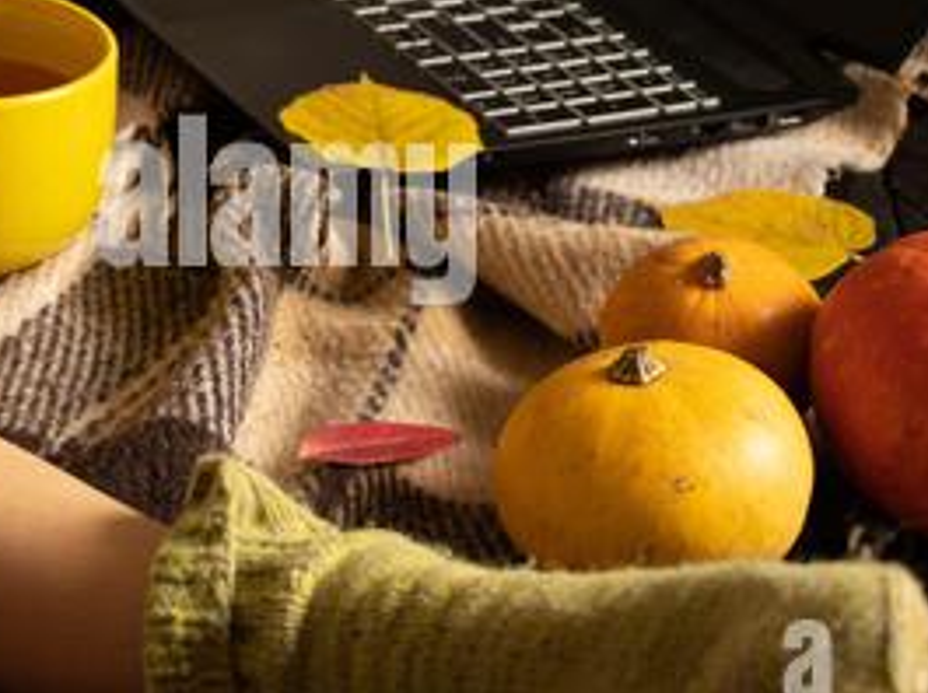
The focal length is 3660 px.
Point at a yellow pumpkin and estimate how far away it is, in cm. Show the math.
Location: (653, 463)
Edge pixels: (495, 470), (810, 456)
Span in the image = sqrt((810 - 495)**2 + (470 - 456)**2) = 315 px
Physical span ~ 10.7 cm
Depth = focal length * physical span / span in the image = 3660 * 10.7 / 315 = 124.3 cm
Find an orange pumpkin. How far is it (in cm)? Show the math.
Location: (716, 306)
Edge pixels: (611, 292), (810, 320)
Span in the image = sqrt((810 - 611)**2 + (320 - 292)**2) = 201 px
Physical span ~ 7.4 cm
Depth = focal length * physical span / span in the image = 3660 * 7.4 / 201 = 134.7 cm
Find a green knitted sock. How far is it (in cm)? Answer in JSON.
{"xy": [506, 635], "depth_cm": 112.0}
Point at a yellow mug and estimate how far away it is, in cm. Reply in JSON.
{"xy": [19, 134], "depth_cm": 135.5}
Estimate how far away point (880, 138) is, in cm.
156.7
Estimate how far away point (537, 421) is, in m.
1.267
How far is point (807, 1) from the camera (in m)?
1.585
